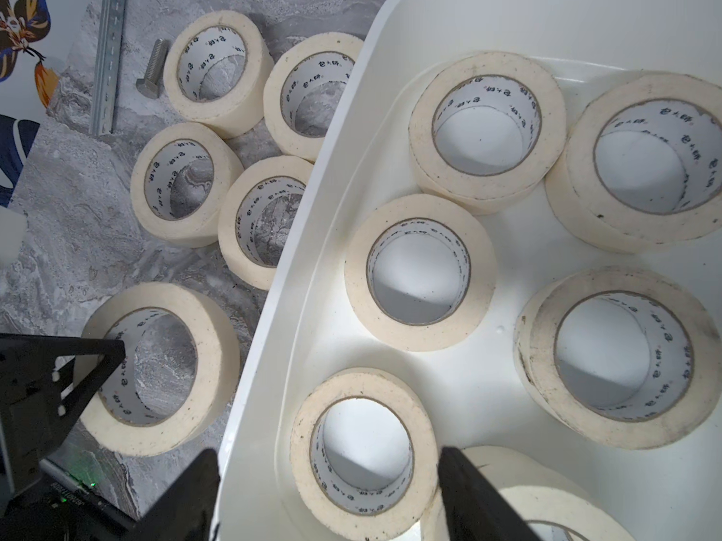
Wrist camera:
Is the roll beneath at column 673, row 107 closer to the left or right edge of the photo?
right
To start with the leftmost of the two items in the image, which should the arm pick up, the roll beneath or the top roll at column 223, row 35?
the top roll
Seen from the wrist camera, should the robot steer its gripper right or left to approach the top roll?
left
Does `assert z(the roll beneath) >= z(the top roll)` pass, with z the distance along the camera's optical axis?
no
